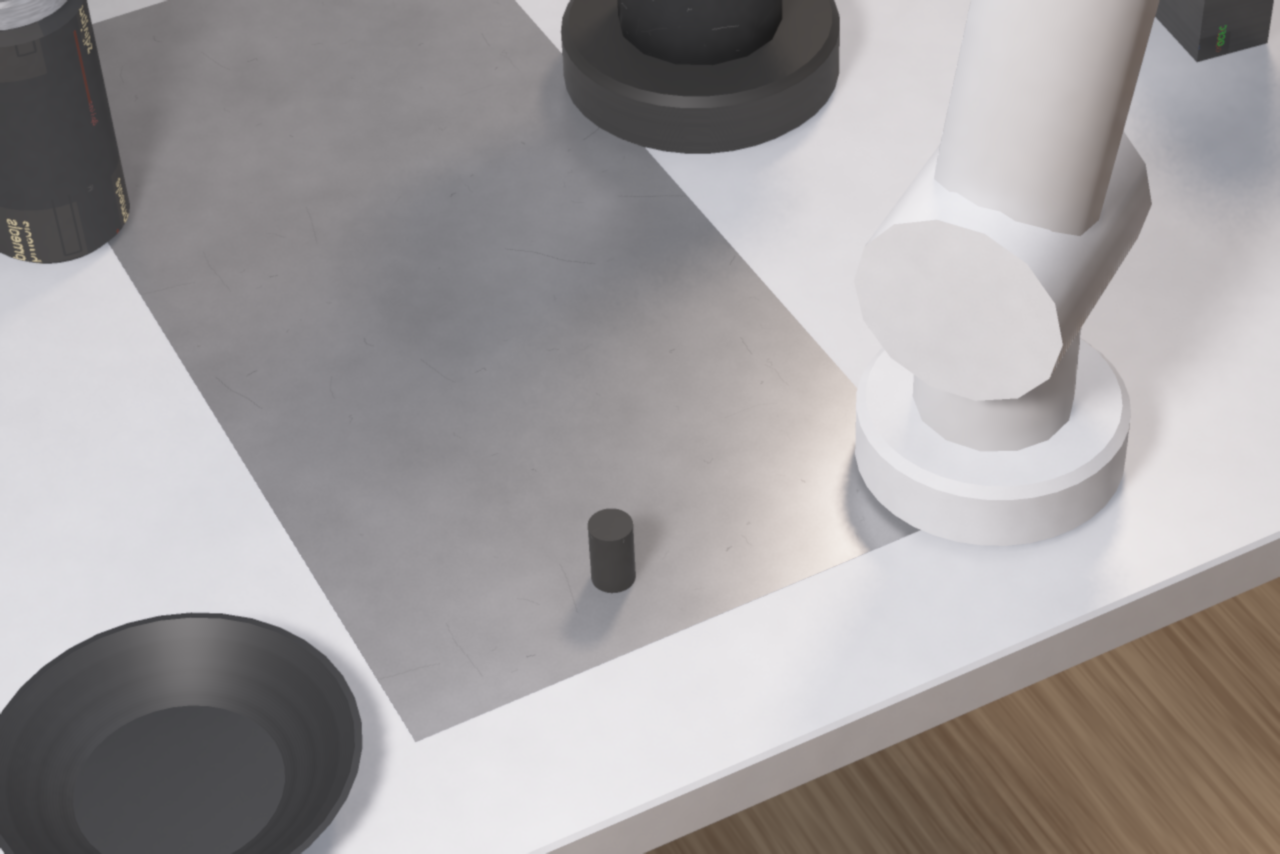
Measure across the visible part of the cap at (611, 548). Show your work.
True span ≈ 3.6 cm
Edge pixels: (609, 508), (614, 592)
Span in pixels = √((614 - 609)² + (592 - 508)²) = 84 px
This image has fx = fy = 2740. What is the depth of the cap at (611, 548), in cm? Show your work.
Distance from the camera = focal length · true span / span in pixels = 2740 · 3.6 / 84 = 117.4 cm
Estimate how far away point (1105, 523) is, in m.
1.155
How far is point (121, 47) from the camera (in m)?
1.428
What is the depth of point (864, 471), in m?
1.168
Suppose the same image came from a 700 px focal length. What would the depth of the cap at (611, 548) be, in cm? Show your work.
Distance from the camera = focal length · true span / span in pixels = 700 · 3.6 / 84 = 30.0 cm
